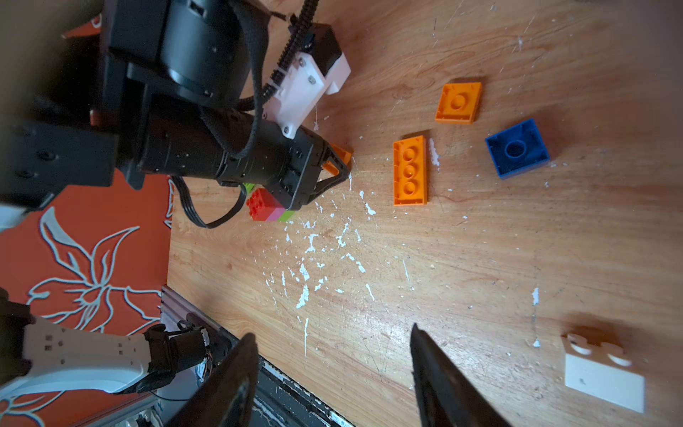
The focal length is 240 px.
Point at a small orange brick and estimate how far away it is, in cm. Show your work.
Location: (459, 103)
Edges: (440, 98), (478, 106)
Apparent span = √((478 - 440)² + (106 - 98)²) = 39 px
Physical span ≈ 3.4 cm
Distance from the camera = focal length × physical span / apparent span = 240 × 3.4 / 39 = 20.9 cm
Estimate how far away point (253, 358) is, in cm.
9.1
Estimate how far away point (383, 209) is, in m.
0.273
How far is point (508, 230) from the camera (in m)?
0.200
